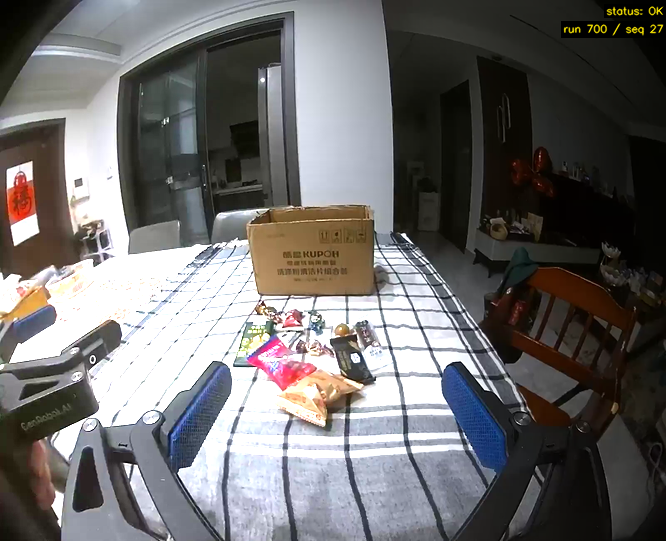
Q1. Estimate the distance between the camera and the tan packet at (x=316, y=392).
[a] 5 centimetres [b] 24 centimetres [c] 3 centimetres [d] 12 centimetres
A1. [b] 24 centimetres

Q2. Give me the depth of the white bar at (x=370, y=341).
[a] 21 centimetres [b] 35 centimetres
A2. [b] 35 centimetres

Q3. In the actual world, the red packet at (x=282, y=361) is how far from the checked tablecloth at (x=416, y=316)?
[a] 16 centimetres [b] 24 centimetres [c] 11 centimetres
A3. [b] 24 centimetres

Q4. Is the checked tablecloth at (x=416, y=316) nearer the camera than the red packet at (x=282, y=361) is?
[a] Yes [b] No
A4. [b] No

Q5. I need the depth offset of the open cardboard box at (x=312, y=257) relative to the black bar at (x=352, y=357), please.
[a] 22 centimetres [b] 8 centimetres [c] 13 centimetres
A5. [c] 13 centimetres

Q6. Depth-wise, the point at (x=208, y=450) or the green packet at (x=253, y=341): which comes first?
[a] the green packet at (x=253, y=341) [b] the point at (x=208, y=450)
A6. [b] the point at (x=208, y=450)

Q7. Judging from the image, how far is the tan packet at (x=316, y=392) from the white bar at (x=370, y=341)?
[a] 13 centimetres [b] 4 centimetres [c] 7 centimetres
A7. [a] 13 centimetres

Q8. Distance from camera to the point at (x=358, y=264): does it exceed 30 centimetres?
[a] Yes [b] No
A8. [a] Yes

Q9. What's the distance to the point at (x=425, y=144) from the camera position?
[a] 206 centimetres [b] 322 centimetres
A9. [b] 322 centimetres

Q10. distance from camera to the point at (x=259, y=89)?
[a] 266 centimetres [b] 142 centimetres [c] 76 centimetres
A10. [b] 142 centimetres

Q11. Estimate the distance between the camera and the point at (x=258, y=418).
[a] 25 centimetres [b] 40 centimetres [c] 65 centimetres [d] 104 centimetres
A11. [a] 25 centimetres

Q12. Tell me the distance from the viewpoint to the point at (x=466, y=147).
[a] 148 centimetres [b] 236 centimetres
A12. [b] 236 centimetres

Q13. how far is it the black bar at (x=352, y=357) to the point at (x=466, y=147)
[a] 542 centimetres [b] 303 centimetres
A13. [b] 303 centimetres

